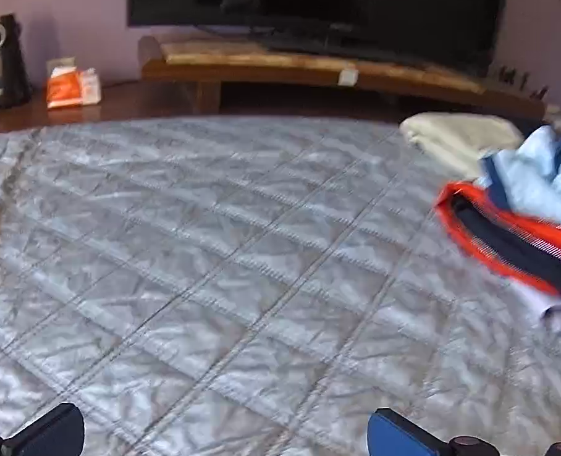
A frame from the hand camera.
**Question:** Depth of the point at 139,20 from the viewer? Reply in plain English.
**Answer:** 95.4 cm.

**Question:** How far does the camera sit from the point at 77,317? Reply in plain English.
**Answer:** Roughly 23.7 cm from the viewpoint.

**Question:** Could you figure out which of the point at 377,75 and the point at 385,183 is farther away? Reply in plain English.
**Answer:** The point at 377,75, I'd say.

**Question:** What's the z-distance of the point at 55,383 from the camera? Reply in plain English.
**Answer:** Its depth is about 19.6 cm.

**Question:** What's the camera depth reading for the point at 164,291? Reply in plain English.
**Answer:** 26.6 cm from the camera.

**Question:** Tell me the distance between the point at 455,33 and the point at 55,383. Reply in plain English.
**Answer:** Close to 132.5 cm.

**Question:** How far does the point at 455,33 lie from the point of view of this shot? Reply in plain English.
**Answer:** It's about 117.9 cm away.

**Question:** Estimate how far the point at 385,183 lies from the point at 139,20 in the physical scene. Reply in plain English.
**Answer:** About 79.1 cm apart.

